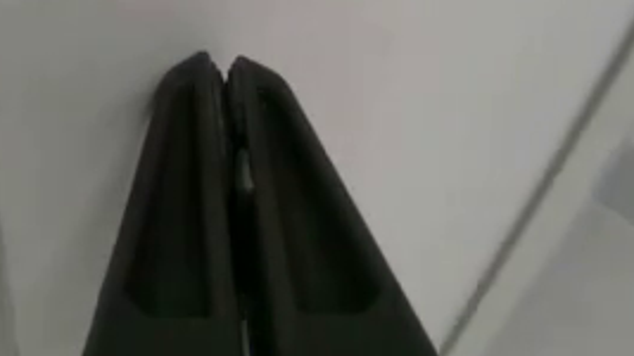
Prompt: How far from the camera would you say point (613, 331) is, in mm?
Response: About 981 millimetres from the camera.

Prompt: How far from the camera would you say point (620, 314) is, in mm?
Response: About 997 millimetres from the camera.

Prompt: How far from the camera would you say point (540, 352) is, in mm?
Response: About 947 millimetres from the camera.

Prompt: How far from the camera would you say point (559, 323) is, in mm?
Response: About 977 millimetres from the camera.

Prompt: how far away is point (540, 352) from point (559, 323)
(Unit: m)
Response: Roughly 0.050 metres.

